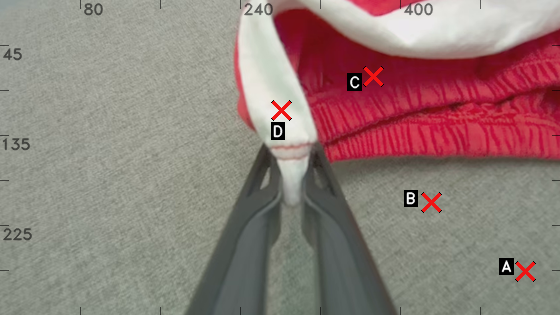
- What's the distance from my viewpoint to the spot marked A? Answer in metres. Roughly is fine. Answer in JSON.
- {"estimate_m": 0.12}
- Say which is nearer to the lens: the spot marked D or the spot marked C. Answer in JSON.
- {"estimate": "spot marked D"}
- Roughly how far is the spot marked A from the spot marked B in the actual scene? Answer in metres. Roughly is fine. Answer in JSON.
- {"estimate_m": 0.04}
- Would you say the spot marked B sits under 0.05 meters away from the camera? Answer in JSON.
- {"estimate": false}
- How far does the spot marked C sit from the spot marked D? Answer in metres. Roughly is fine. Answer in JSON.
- {"estimate_m": 0.06}
